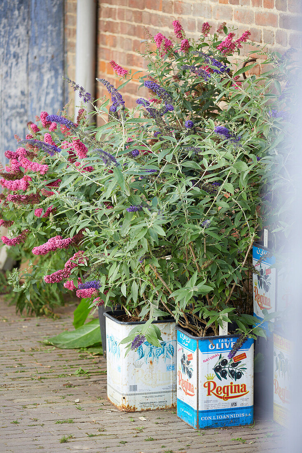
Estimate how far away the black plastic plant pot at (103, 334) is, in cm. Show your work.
Opposite edges: (104, 304), (104, 357)
Physical span ≈ 30.2 cm
Apparent span = 357 - 304 = 53 px
Focal length ≈ 1180 px
Distance = focal length · physical span / apparent span = 1180 · 30.2 / 53 = 672.4 cm
